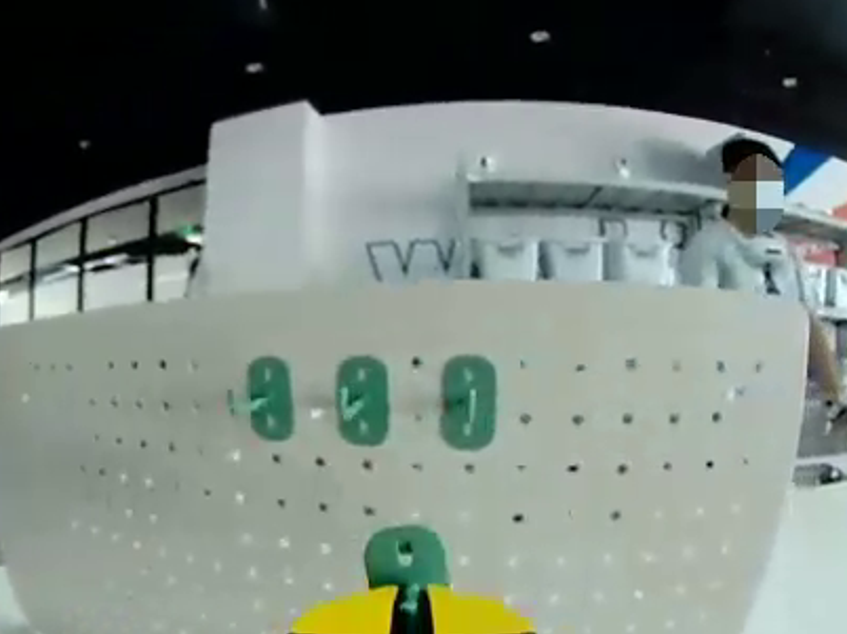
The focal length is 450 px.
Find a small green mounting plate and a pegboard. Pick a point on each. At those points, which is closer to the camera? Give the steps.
Small green mounting plate: pixel (363, 375), depth ≈ 22.1 cm
Pegboard: pixel (171, 538), depth ≈ 25.9 cm
Comparison: 22.1 < 25.9
Closer to the camera: small green mounting plate
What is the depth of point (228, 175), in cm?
256.7
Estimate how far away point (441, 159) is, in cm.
258.0
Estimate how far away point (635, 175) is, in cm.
236.0
